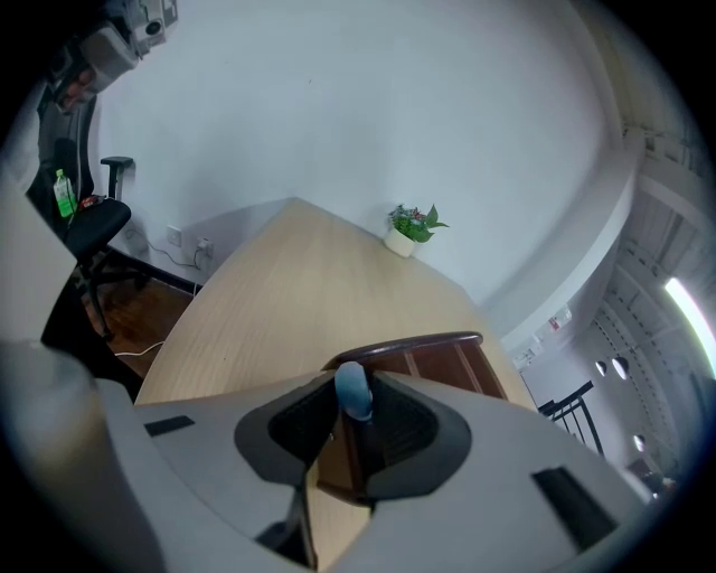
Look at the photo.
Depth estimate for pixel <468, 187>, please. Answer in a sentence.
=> Seen from the camera, pixel <468, 187> lies at a depth of 57.8 cm.
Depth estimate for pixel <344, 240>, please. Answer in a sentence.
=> Seen from the camera, pixel <344, 240> lies at a depth of 47.8 cm.
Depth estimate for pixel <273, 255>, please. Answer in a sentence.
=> Seen from the camera, pixel <273, 255> lies at a depth of 26.8 cm.
